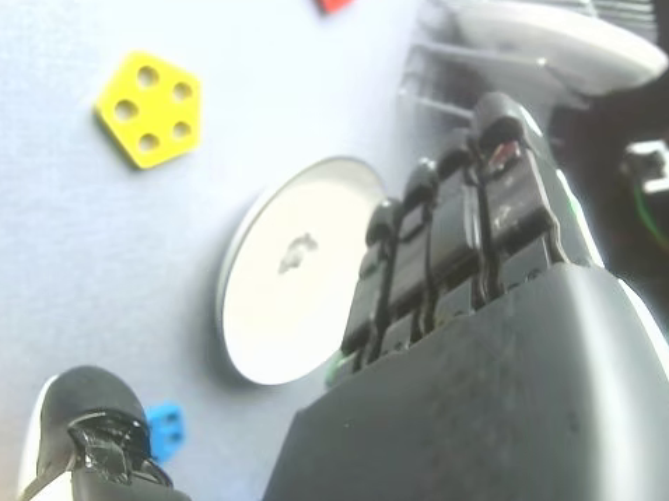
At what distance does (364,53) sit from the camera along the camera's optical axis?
0.362m

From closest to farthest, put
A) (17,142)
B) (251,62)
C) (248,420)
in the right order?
1. (17,142)
2. (251,62)
3. (248,420)

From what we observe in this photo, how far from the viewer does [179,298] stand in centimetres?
29.5

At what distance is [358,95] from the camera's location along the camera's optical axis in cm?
37.3

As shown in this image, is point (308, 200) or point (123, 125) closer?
point (123, 125)

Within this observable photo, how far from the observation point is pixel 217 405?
35.8cm

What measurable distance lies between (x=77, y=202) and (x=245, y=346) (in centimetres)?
14.9

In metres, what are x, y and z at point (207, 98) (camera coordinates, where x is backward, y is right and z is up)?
(-0.268, -0.070, 0.084)

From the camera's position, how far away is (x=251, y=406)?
39.5cm

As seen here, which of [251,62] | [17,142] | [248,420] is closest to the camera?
[17,142]

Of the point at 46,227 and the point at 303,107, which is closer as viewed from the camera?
the point at 46,227

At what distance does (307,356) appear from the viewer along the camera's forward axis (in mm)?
404

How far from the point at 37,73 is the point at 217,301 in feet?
0.476

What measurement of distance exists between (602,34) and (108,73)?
0.340 metres

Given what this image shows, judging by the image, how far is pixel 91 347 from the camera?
10.21 inches

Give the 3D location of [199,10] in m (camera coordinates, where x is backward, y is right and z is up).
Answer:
(-0.249, -0.069, 0.124)

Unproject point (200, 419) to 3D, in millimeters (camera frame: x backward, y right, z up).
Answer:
(-347, -99, -126)

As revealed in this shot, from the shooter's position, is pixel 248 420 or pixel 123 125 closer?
pixel 123 125

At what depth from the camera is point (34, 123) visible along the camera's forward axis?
8.13 inches

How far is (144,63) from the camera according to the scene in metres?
0.230

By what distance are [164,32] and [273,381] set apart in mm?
251

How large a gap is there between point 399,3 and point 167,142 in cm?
23.7

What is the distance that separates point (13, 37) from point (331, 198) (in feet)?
0.696
